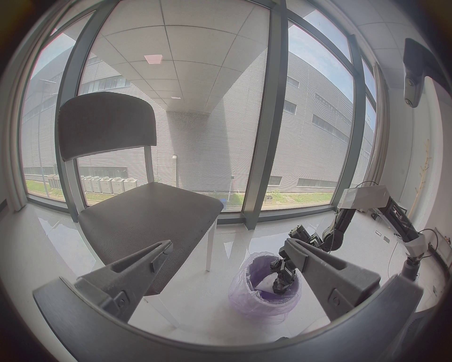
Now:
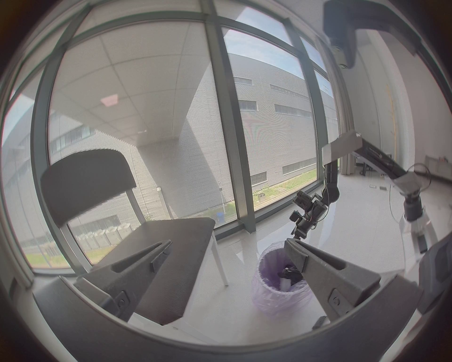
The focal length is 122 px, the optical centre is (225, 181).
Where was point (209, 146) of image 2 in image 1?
[237, 133]
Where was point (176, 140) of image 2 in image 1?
[207, 115]
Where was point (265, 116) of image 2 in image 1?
[301, 122]
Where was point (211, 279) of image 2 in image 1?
[195, 260]
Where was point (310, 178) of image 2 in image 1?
[322, 199]
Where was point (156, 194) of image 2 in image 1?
[170, 161]
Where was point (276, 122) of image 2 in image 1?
[309, 133]
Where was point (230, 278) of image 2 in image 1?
[213, 266]
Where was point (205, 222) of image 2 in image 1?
[214, 203]
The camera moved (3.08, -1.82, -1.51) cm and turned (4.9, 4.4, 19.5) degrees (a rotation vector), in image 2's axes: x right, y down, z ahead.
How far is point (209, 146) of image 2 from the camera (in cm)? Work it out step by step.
Match in image 1: (237, 133)
Lens distortion: small
Corrected for the turn = (237, 133) rotated by (-4.9, -4.4, -19.5) degrees = (213, 145)
Parallax in x = 213 - 209 = 4 px, too small to triangulate
Estimated depth ≈ 86.0 cm
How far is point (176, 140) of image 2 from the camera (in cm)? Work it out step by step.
Match in image 1: (207, 115)
Lens distortion: too large to triangulate
Estimated depth ≈ 75.6 cm
